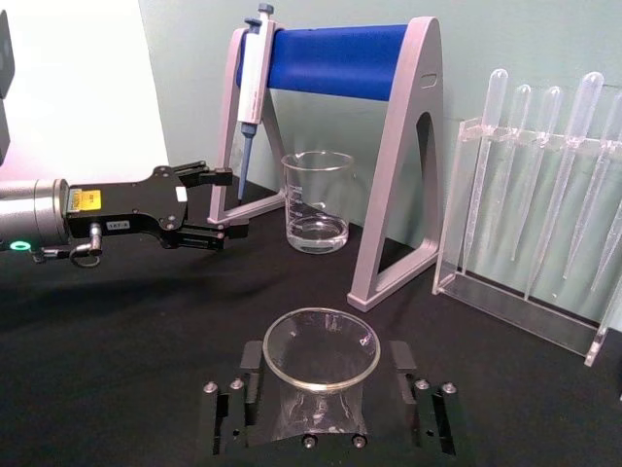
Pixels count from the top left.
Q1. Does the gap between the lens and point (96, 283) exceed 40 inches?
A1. No.

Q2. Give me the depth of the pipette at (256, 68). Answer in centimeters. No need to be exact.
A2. 46 centimeters.

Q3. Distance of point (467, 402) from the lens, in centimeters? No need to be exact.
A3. 30 centimeters.

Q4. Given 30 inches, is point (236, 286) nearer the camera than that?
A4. Yes.

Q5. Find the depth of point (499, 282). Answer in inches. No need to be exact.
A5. 17 inches.

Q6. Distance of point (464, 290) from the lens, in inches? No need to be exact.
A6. 17 inches.

